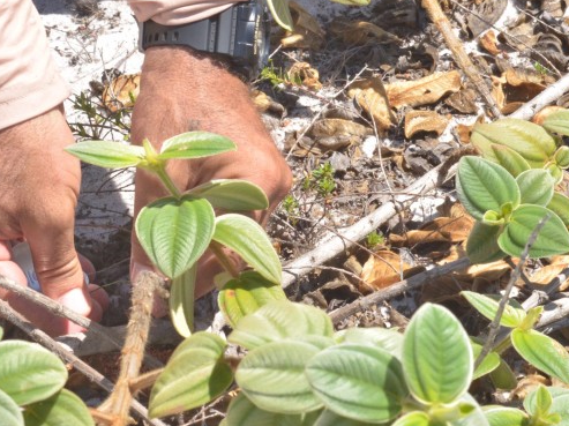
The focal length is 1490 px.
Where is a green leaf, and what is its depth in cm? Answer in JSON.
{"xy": [281, 323], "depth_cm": 106.9}
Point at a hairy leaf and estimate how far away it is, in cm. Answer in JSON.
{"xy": [436, 356], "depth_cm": 92.2}
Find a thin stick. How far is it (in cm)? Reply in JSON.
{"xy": [508, 291], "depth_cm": 98.4}
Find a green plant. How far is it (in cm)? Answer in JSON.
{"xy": [193, 219], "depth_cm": 112.0}
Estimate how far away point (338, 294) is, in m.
1.425
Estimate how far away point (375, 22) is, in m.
1.758
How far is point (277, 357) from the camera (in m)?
0.989
